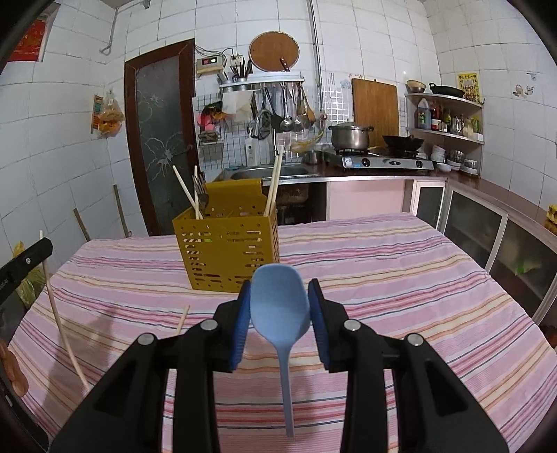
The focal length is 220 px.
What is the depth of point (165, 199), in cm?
163.6
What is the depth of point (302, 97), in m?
1.325
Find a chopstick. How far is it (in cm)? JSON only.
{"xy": [184, 187], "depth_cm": 34.5}
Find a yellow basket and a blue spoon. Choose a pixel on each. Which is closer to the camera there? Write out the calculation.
Yellow basket: at (223, 247), depth ≈ 30.2 cm
Blue spoon: at (279, 304), depth ≈ 9.8 cm
Depths: 9.8 < 30.2
Closer to the camera: blue spoon
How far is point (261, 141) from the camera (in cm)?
143.5
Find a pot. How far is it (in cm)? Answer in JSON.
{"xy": [348, 136], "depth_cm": 114.8}
